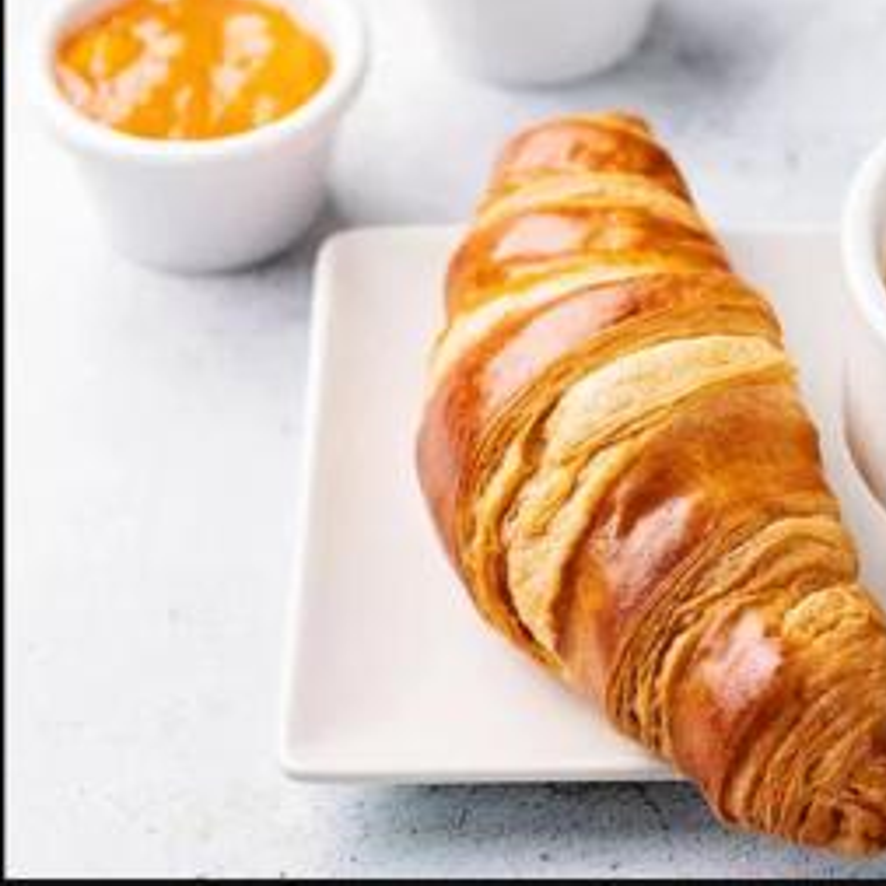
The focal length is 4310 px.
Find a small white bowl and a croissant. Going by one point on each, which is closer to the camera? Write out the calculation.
Small white bowl: pixel (222, 169), depth ≈ 80.8 cm
Croissant: pixel (656, 488), depth ≈ 69.1 cm
Compare the depths: 69.1 < 80.8
Answer: croissant
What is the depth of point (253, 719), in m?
0.75
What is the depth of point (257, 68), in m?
0.83
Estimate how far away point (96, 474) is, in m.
0.80
